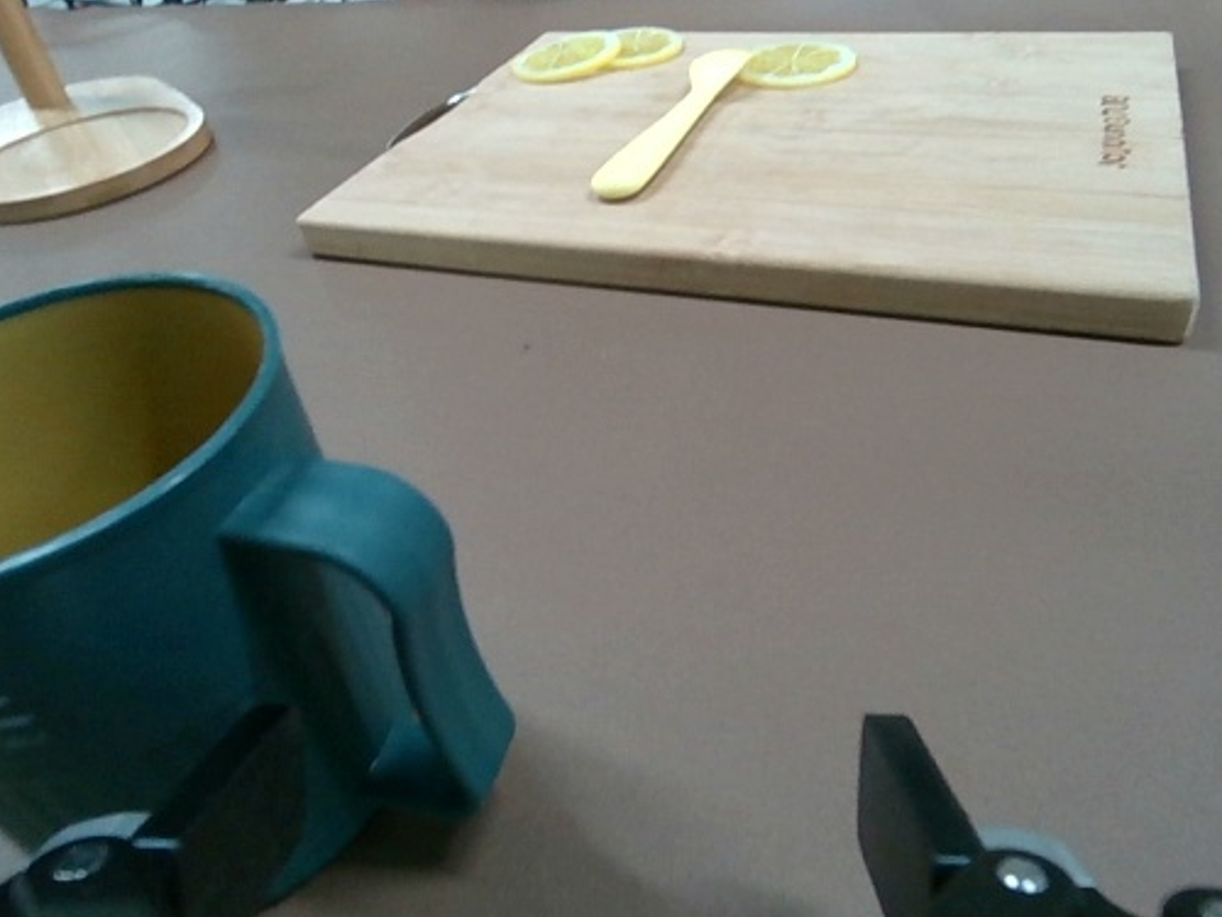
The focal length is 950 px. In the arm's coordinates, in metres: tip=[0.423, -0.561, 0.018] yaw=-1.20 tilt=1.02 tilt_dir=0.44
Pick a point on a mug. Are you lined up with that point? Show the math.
Mug: pixel (116, 553)
Where the gripper would land, going straight down: (606, 847)
Offset right in the image ≈ -0.051 m
Offset up in the image ≈ -0.007 m (measured parallel to the ground, though from here the point appears above the landing spot)
Image right, in the arm's axes = (cos(yaw), sin(yaw)) = (cos(-1.20), sin(-1.20)) = (0.362, -0.932)
Image up, in the arm's axes = (-sin(yaw), cos(yaw)) = (0.932, 0.362)
Move = offset right × image right + offset up × image up = -0.051 × (0.362, -0.932) + (-0.007) × (0.932, 0.362) = (-0.025, 0.045) m
New position = tip + move = (0.423, -0.561) + (-0.025, 0.045) = (0.398, -0.516) m
Distance to move = √((-0.025)² + 0.045²) = 0.051 m
Lined up (within 0.02 m)? 0.051 ≥ 0.02, so no
